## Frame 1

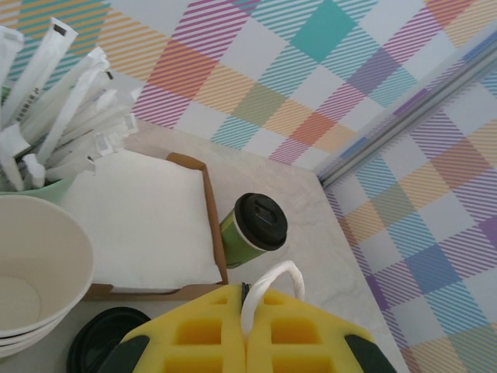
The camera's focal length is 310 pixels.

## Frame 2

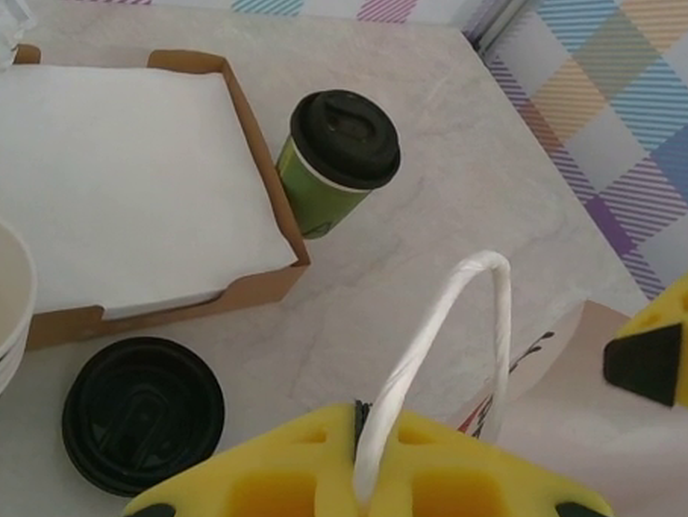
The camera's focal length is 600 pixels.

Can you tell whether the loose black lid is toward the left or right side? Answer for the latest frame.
Left.
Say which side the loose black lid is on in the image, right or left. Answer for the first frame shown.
Left.
